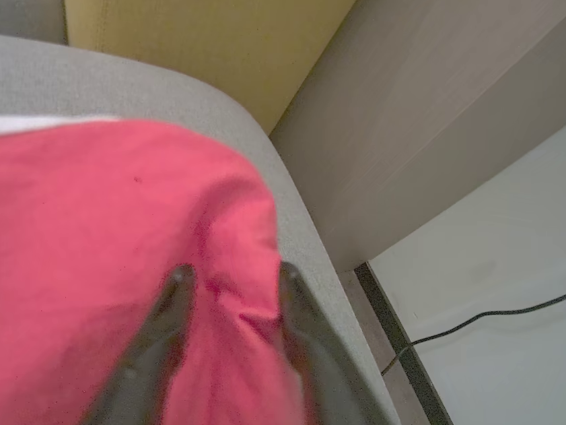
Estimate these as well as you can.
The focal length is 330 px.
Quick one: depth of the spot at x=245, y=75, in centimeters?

41.3

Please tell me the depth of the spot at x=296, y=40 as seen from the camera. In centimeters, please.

41.4

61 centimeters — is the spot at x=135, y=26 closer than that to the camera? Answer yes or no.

yes

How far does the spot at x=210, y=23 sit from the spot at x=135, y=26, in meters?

0.076

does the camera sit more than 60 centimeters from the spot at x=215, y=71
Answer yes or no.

no

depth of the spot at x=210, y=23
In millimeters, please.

342

